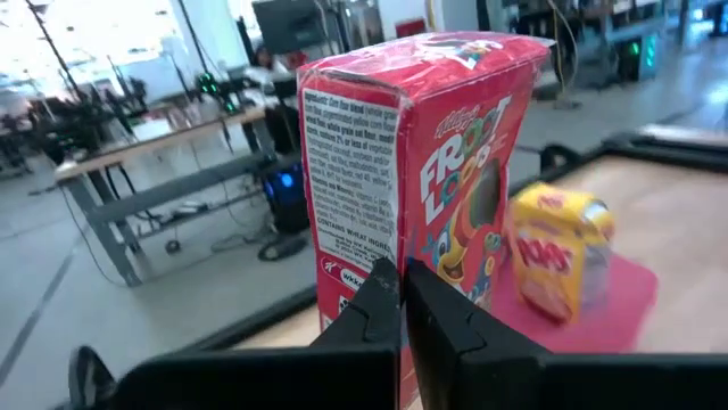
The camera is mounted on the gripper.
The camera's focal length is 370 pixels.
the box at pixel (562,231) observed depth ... 0.263m.
